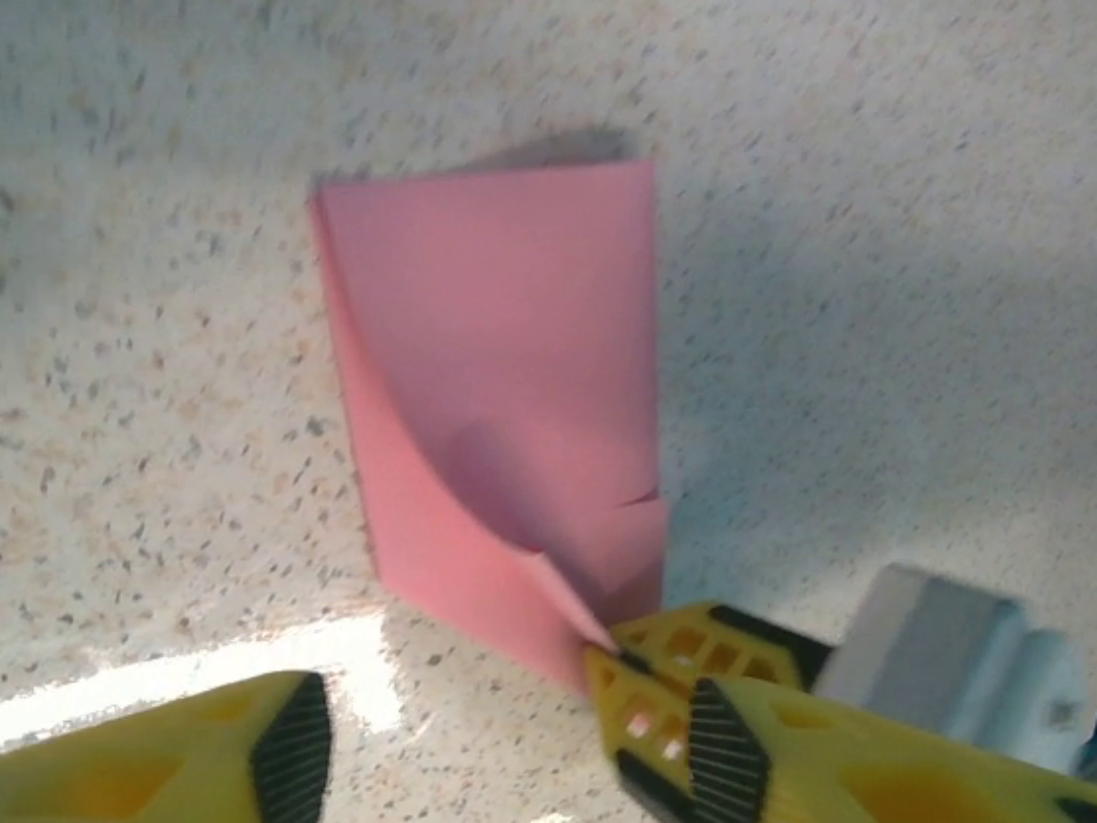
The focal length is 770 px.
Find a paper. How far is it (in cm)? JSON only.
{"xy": [492, 314], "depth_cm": 19.5}
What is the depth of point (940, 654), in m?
0.129
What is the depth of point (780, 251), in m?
0.253
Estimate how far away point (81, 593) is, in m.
0.155
